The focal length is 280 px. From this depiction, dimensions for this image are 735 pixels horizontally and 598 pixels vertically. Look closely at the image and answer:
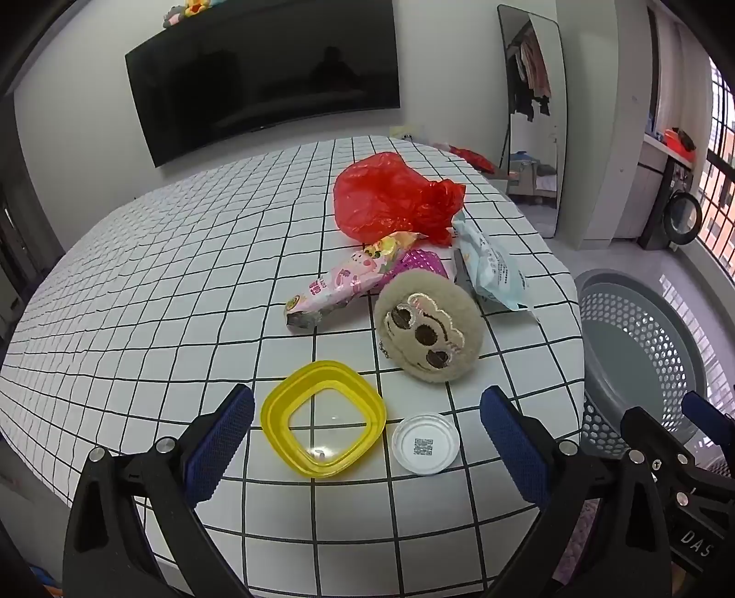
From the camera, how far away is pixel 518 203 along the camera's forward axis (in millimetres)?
1404

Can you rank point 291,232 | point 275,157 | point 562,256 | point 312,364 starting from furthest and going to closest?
point 562,256
point 275,157
point 291,232
point 312,364

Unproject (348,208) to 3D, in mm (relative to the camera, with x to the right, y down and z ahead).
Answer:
(-19, -95, 260)

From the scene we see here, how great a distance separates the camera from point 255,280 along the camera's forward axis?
0.913 feet

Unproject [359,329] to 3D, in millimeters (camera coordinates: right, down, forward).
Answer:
(-7, 17, 224)

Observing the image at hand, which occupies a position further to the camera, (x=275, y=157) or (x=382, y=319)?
(x=275, y=157)

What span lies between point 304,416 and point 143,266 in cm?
37.7

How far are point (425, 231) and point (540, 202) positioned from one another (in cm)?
159.6

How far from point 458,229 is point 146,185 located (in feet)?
6.325

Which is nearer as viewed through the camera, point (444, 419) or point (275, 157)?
point (444, 419)

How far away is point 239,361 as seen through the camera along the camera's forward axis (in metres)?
0.210

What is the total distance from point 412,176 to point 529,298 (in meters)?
0.155

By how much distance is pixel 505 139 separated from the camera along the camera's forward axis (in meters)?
1.286

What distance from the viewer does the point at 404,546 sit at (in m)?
0.114

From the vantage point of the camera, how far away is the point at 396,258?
0.665 ft

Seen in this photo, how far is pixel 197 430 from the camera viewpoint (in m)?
0.069

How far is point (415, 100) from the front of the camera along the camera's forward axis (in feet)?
3.779

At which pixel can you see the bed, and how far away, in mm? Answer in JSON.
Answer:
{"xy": [138, 276], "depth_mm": 320}

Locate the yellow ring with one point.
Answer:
(323, 419)
